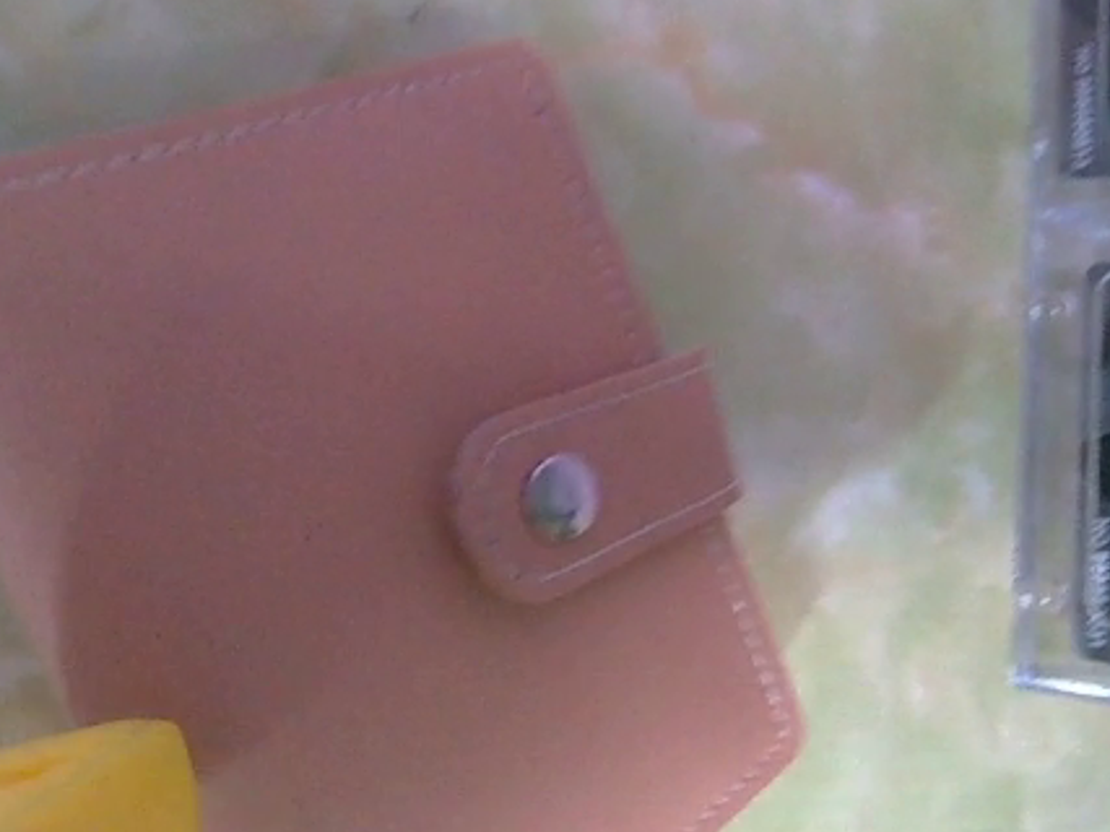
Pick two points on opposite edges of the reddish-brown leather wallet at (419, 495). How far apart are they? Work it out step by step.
Actual span ≈ 7.9 cm
Edge pixels: (56, 677), (698, 356)
Span in pixels = sqrt((698 - 56)^2 + (677 - 356)^2) = 718 px
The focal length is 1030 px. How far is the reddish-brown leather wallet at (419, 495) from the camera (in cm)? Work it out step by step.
Distance = focal length * actual span / span in pixels = 1030 * 7.9 / 718 = 11.3 cm
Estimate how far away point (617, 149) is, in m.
0.15
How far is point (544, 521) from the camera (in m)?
0.12
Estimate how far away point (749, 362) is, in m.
0.17
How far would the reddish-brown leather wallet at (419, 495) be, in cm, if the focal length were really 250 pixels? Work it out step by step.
Distance = focal length * actual span / span in pixels = 250 * 7.9 / 718 = 2.8 cm
